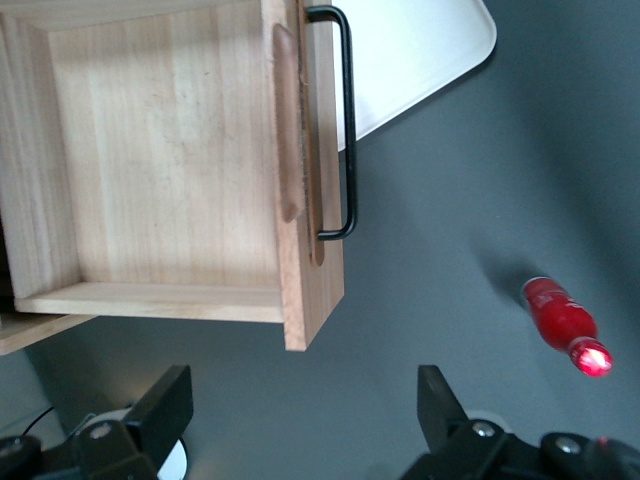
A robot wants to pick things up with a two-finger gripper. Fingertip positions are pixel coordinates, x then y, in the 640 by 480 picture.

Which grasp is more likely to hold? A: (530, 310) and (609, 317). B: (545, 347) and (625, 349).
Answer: B

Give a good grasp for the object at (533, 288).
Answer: [[554, 359], [604, 329]]

